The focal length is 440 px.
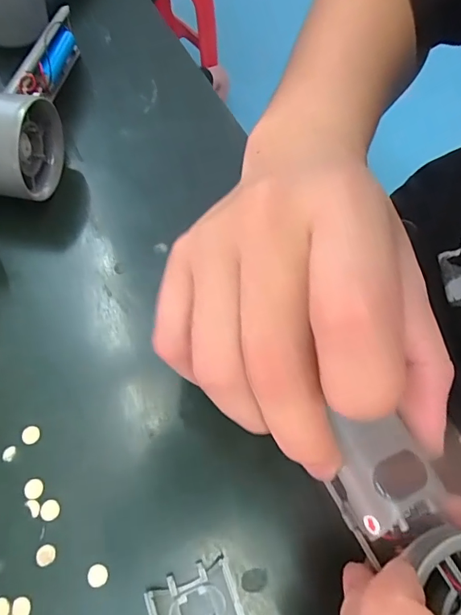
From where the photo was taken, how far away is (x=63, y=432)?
210 mm

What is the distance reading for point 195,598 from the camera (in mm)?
186

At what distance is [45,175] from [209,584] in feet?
0.75

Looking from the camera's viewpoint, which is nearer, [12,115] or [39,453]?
[39,453]

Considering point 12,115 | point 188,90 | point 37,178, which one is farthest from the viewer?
point 188,90

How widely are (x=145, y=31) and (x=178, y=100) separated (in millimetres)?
88

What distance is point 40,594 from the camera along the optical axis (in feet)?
0.60

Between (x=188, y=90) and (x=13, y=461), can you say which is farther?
(x=188, y=90)

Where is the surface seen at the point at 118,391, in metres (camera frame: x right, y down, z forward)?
(-0.056, 0.041, 0.219)

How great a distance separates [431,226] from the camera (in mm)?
390

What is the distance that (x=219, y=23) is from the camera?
129.2 centimetres

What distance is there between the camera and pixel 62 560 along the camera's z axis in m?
0.19

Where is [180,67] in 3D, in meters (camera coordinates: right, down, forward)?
(-0.038, -0.178, 0.315)

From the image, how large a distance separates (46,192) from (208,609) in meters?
0.22

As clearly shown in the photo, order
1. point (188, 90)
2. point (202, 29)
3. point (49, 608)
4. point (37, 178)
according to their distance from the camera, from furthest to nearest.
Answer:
1. point (202, 29)
2. point (188, 90)
3. point (37, 178)
4. point (49, 608)

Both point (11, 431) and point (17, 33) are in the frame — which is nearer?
point (11, 431)

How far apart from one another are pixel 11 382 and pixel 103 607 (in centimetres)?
10.6

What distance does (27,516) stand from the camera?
193mm

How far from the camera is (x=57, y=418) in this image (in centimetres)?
21.1

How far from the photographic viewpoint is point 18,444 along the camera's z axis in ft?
0.67

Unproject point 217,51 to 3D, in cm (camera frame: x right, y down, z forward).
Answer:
(-4.2, -82.4, 137.0)

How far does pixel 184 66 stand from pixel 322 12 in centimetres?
10.1

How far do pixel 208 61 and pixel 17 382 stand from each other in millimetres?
1437
